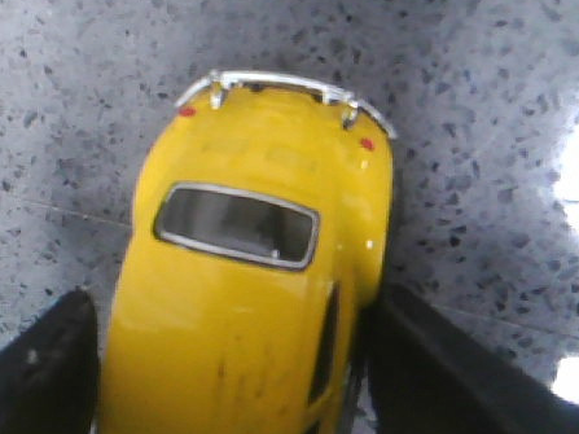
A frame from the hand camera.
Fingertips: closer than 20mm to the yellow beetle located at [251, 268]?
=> No
